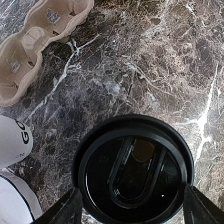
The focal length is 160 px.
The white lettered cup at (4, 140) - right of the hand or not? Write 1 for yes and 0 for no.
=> 0
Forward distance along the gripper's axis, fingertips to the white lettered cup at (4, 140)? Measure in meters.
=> 0.054 meters
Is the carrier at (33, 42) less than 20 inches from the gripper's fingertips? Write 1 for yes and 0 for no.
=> 1
